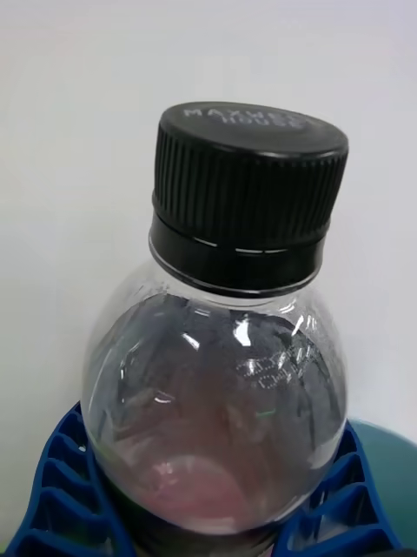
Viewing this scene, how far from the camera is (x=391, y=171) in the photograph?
0.877 ft

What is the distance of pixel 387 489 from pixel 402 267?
22.1 cm

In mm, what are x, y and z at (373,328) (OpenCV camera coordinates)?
(157, 45, 319)

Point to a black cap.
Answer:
(248, 199)

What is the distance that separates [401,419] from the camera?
363 millimetres

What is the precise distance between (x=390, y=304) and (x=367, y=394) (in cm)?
10.2

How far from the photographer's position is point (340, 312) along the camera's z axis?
0.295 m

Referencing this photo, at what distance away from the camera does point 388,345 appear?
0.338 metres

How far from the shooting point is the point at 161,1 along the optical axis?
0.745 feet

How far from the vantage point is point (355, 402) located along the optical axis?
1.141 ft

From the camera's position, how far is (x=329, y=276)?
0.284 m

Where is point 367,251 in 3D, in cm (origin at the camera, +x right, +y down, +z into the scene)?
(13.3, -2.4, 28.2)

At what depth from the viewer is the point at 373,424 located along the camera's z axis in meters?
0.352
